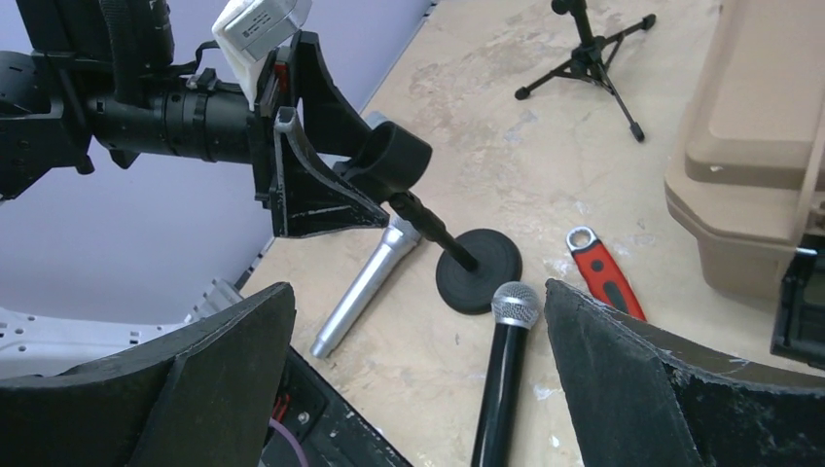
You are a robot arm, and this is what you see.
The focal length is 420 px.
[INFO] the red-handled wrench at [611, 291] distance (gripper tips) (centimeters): 32.9
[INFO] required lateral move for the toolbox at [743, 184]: right
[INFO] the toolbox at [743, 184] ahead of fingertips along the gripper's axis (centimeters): 9.7
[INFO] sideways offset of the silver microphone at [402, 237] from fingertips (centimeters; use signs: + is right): -2.2
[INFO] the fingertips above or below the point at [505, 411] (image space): above
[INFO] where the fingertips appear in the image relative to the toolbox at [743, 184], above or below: below
